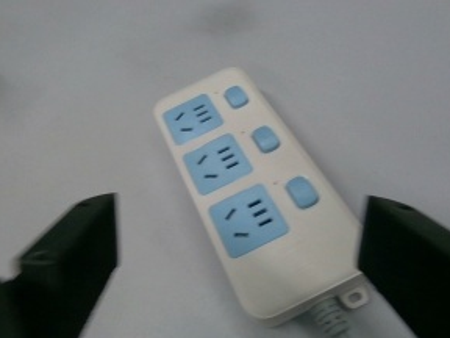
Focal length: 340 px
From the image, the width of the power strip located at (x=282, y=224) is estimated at 6.9 centimetres.
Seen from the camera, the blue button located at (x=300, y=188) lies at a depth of 18.2 centimetres.
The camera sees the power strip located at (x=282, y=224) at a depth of 17.6 centimetres.
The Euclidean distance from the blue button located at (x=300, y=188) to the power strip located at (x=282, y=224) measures 2.3 centimetres.
